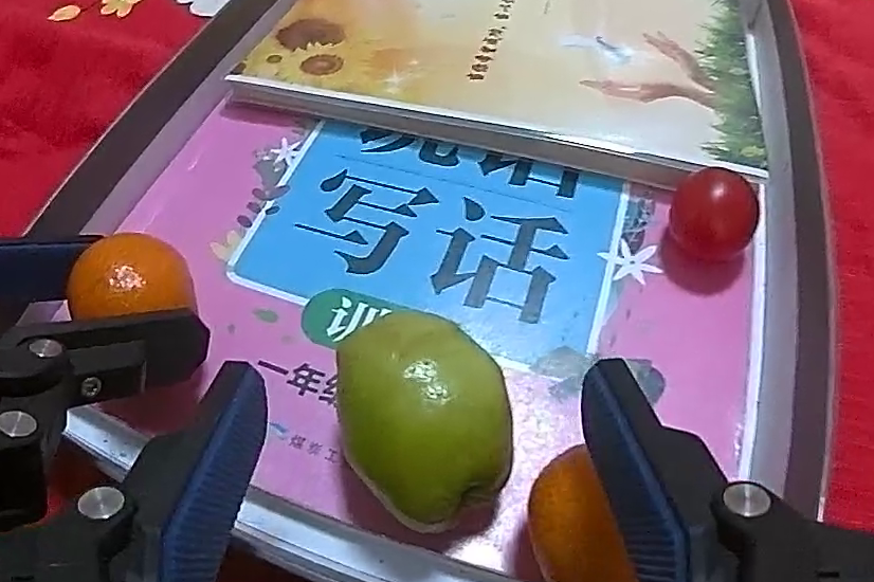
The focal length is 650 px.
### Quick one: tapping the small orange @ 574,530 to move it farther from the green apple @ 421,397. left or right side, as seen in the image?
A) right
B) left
B

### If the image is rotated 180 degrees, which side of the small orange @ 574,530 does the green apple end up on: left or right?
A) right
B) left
A

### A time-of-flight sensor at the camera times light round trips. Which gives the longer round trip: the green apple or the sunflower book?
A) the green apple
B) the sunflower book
B

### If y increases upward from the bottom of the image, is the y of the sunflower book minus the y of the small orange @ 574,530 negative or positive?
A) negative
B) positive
B

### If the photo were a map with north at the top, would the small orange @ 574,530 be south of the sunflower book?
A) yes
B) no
A

